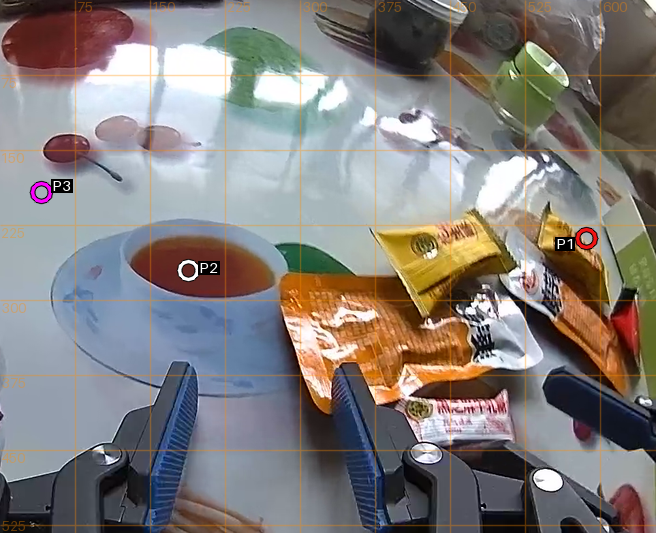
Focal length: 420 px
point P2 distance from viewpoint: 14.3 centimetres.
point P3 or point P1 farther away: Point P1.
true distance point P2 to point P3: 6.9 centimetres.
